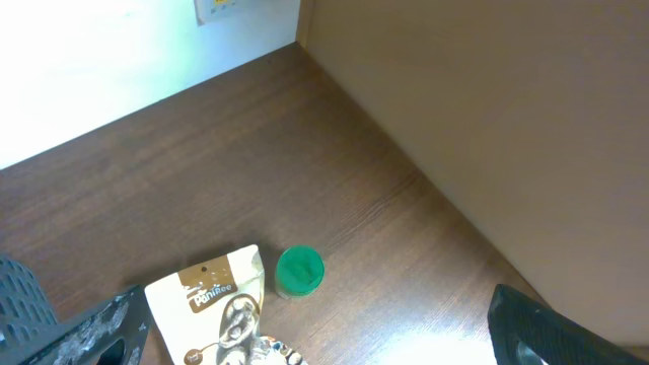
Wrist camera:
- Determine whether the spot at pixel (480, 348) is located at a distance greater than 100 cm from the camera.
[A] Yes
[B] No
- [B] No
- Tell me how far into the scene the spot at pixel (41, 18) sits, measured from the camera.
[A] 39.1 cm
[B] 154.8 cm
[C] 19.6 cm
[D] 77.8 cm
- [A] 39.1 cm
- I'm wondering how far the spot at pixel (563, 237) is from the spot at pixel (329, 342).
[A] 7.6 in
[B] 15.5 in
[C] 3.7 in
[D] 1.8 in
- [B] 15.5 in
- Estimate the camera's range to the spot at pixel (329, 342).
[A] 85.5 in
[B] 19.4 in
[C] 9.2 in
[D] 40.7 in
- [B] 19.4 in
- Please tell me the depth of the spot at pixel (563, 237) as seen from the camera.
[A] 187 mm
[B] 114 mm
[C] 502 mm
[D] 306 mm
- [C] 502 mm
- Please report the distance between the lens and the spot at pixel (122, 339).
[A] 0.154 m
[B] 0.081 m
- [B] 0.081 m
